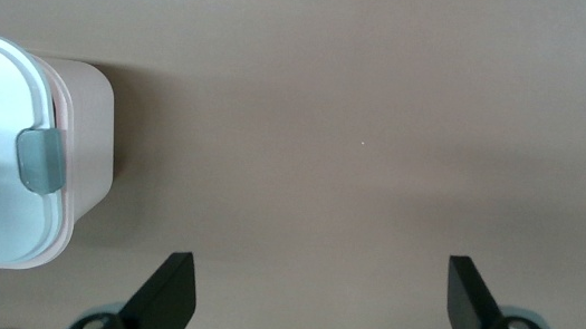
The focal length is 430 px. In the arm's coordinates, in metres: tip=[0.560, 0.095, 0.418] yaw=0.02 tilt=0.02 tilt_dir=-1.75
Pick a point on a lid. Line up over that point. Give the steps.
Lid: at (28, 141)
Where the gripper would land: (344, 111)
Offset right in the image ≈ -0.308 m
Offset up in the image ≈ -0.004 m
Image right, in the arm's axes = (cos(yaw), sin(yaw)) = (cos(0.02), sin(0.02)) = (1.000, 0.020)
Image up, in the arm's axes = (-sin(yaw), cos(yaw)) = (-0.020, 1.000)
Move = offset right * image right + offset up * image up = -0.308 * (1.000, 0.020) + (-0.004) * (-0.020, 1.000) = (-0.308, -0.010) m
Goal = tip + move = (0.560, 0.095) + (-0.308, -0.010) = (0.252, 0.085) m
Distance to move = sqrt((-0.308)^2 + (-0.010)^2) = 0.308 m
Lined up before the move (within 0.02 m)? 0.308 >= 0.02, so no
